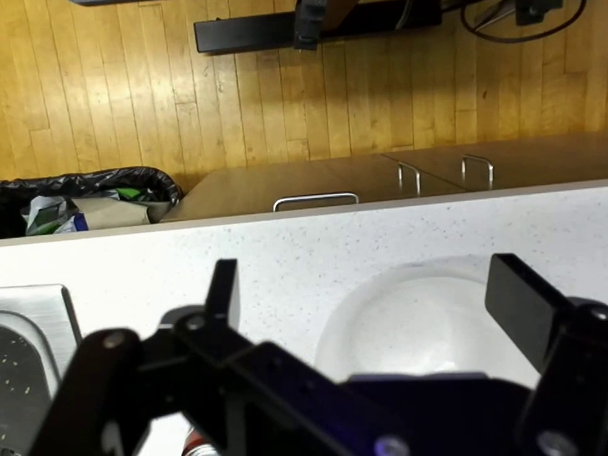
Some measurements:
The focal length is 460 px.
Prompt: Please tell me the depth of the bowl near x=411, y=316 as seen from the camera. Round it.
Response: about 47 cm

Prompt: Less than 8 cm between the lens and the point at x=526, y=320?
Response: no

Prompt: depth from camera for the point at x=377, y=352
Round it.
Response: about 48 cm

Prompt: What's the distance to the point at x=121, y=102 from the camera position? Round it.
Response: about 121 cm

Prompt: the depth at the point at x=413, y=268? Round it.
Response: about 46 cm

